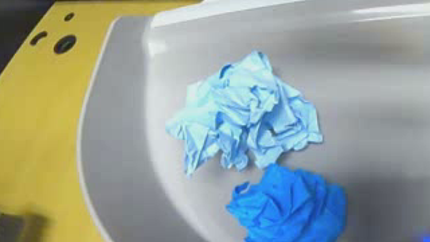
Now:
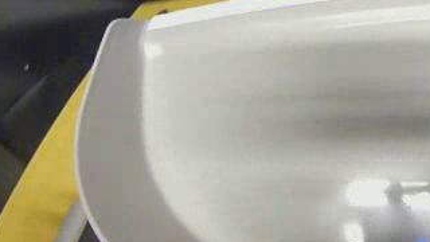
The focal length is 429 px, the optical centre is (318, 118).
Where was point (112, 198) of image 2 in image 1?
moved
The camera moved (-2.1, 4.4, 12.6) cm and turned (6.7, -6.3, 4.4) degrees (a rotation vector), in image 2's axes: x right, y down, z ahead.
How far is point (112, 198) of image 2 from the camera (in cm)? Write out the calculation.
In image 1: it moved, so can't triangulate
Depth by eye ~ 14.1 cm
